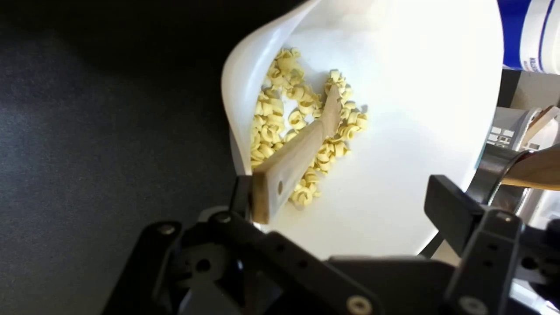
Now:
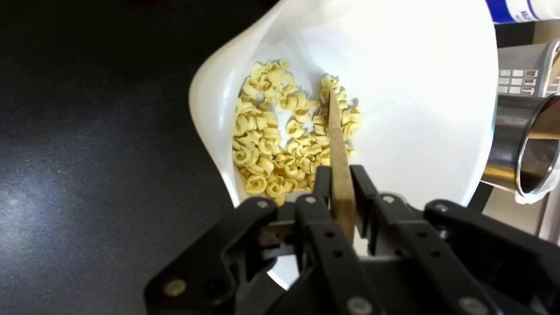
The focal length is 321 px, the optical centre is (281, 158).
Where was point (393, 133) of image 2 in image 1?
[388, 145]
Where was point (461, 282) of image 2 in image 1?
on the gripper
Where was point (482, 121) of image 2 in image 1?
[473, 151]
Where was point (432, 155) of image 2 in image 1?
[419, 173]
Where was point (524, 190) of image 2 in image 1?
hidden
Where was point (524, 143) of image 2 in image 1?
[496, 187]
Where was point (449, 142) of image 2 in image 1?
[438, 164]
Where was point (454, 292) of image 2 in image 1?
on the gripper
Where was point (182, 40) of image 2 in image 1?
out of view
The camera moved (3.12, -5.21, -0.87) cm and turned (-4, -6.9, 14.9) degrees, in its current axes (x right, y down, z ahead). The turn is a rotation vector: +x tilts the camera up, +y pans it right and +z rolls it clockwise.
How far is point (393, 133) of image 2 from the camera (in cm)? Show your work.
Match in image 1: (388, 145)
Lens distortion: small
Corrected for the turn = (388, 145) rotated by (4, 6.9, -14.9) degrees = (423, 88)
Shift in y = 88 - 133 = -45 px
Pixels from centre = 88 - 158 = -70 px
Depth = (focal length · move down - pixels from centre · move ahead) / shift = (321 · (-5.21) - (-70) · (-0.87)) / (-45) = (-1672.41 - 60.9) / (-45) = -1733.31 / (-45) = 38.5 cm
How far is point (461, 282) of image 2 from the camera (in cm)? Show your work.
Match in image 1: it moves with the camera, so can't triangulate
Estimated depth ≈ 7.7 cm
